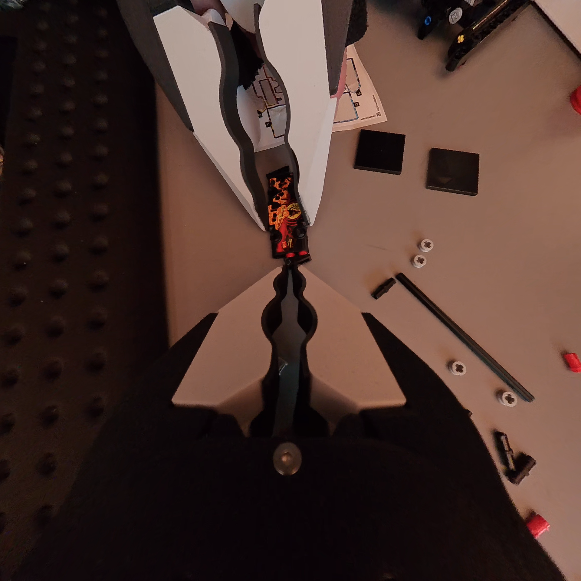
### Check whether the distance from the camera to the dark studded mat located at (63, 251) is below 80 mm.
no

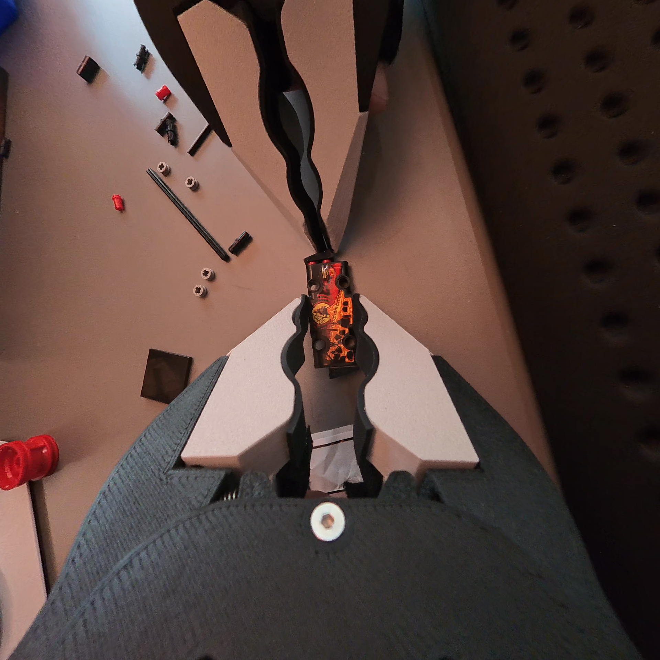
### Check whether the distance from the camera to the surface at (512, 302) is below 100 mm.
no

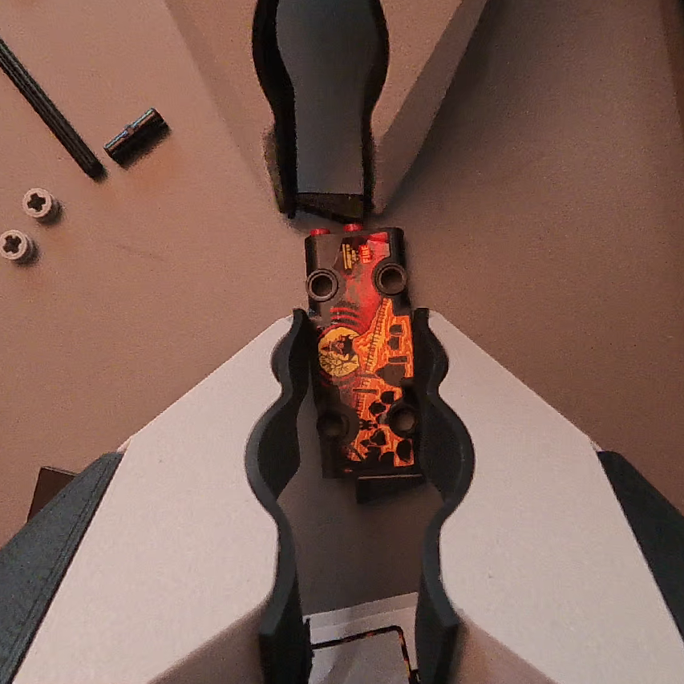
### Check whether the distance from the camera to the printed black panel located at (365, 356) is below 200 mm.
yes

